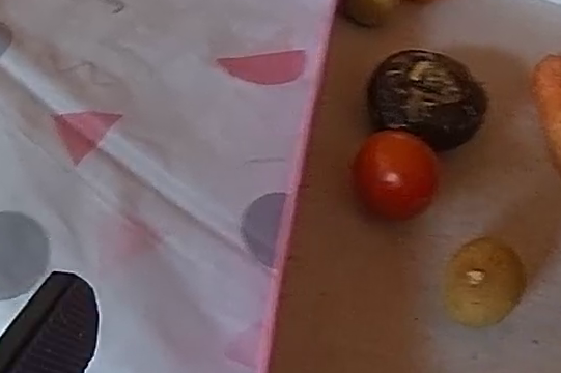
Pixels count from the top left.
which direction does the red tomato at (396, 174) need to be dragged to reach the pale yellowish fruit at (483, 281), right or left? Right
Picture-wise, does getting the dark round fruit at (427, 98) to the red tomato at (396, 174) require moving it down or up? Down
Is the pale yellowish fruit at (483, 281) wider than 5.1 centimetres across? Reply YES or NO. NO
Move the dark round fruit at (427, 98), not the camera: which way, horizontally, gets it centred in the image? Left
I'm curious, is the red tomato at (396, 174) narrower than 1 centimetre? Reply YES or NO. NO
